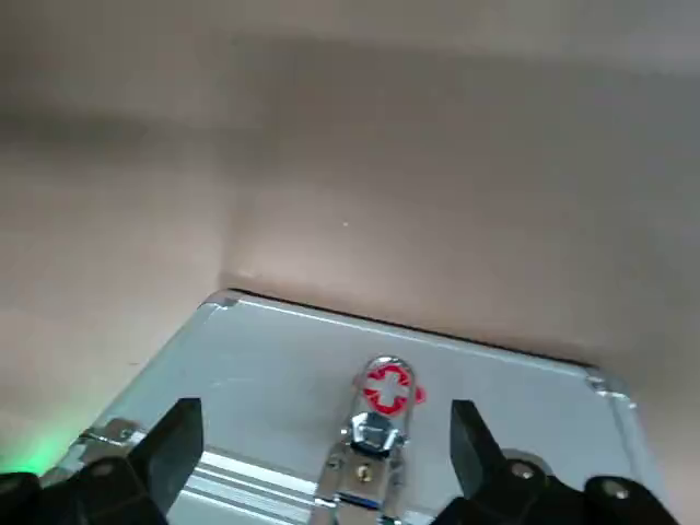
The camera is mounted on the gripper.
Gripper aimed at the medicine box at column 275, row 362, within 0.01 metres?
No.
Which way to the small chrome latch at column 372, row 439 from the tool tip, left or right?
Right.
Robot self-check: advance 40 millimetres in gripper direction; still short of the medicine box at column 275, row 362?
Yes.
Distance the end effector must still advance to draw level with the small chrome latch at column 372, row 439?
1.5 centimetres.
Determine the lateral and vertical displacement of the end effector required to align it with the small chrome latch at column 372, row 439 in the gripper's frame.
Right 1.6 centimetres and down 2.2 centimetres.
